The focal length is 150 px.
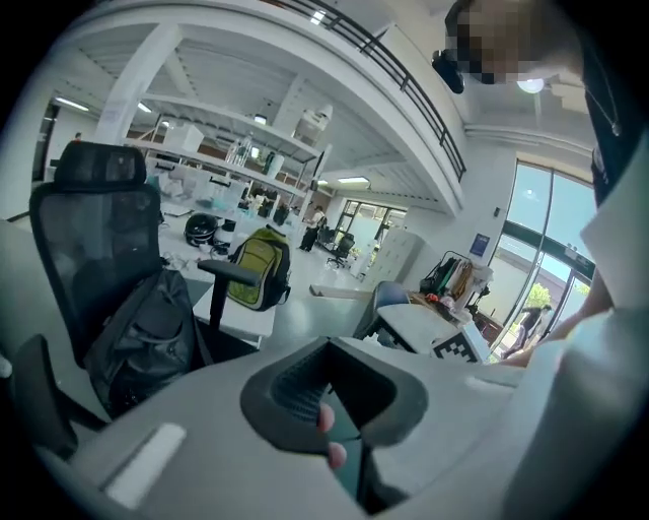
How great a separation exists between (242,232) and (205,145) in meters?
6.219

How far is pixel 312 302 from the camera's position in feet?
6.029

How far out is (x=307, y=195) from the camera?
137.4cm

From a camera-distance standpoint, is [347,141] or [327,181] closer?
[347,141]

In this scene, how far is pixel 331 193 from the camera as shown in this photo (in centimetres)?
563.8

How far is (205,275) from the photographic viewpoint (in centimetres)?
133.9

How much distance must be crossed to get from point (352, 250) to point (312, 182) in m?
4.274

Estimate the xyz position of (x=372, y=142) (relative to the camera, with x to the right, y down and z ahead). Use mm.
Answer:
(795, -2067, 2161)

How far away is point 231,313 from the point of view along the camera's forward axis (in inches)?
25.12

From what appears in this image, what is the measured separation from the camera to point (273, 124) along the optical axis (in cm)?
223.9

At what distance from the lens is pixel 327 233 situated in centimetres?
598.8

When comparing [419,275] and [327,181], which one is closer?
[419,275]

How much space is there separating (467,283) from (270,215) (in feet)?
11.973

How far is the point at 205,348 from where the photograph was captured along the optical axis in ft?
1.245

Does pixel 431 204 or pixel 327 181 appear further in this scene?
pixel 327 181

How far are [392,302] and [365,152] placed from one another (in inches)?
118.72

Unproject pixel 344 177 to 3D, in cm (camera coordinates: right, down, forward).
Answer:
(51.7, -246.4, 401.5)
